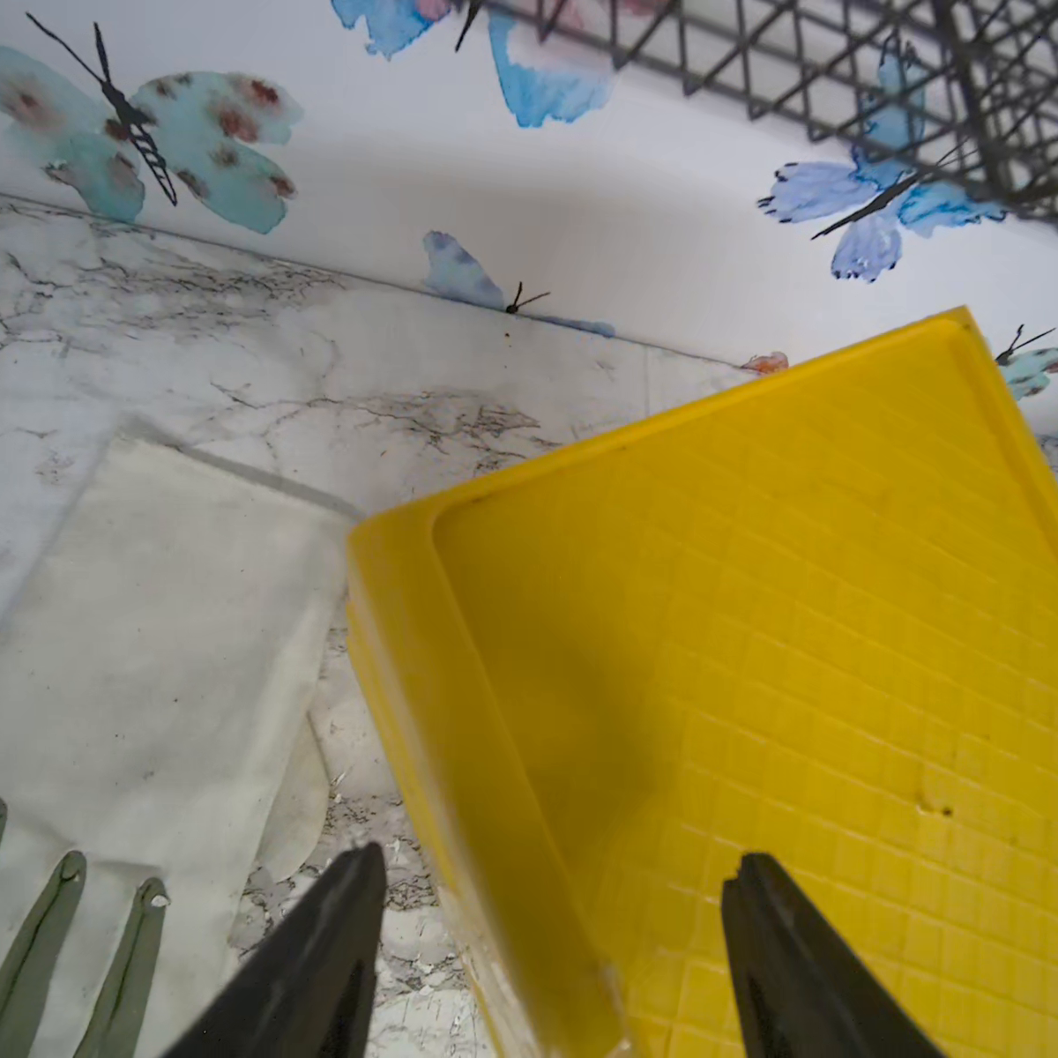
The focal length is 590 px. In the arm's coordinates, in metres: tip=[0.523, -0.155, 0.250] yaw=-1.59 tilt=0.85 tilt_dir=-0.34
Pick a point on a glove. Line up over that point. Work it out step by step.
Glove: at (20, 916)
Spot straight below the gripper: (537, 868)
Error right in the picture: about -0.145 m
Error up in the picture: about -0.040 m
Picture right, in the arm's axes = (cos(yaw), sin(yaw)) = (cos(-1.59), sin(-1.59)) = (-0.019, -1.000)
Picture up, in the arm's axes = (-sin(yaw), cos(yaw)) = (1.000, -0.019)
Move = error right * picture right + error up * picture up = -0.145 * (-0.019, -1.000) + (-0.040) * (1.000, -0.019) = (-0.037, 0.146) m
Goal = tip + move = (0.523, -0.155) + (-0.037, 0.146) = (0.486, -0.009) m
Distance to move = sqrt((-0.037)^2 + 0.146^2) = 0.151 m
Lined up before the move (within 0.02 m)? 0.151 >= 0.02, so no
